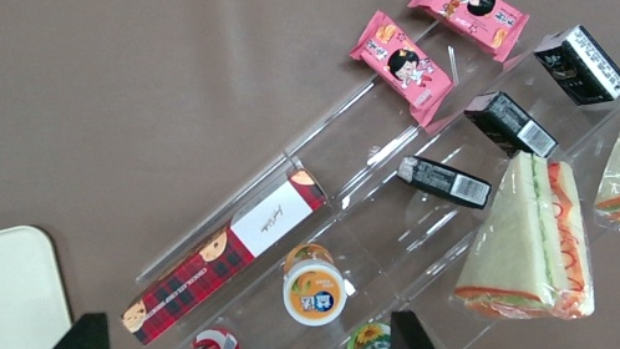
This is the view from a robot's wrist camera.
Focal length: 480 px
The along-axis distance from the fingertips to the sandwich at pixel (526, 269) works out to 18.4 centimeters.
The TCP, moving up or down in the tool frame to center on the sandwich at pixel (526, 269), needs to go 5.6 centimeters down.
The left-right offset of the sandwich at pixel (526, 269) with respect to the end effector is 18.3 centimeters right.
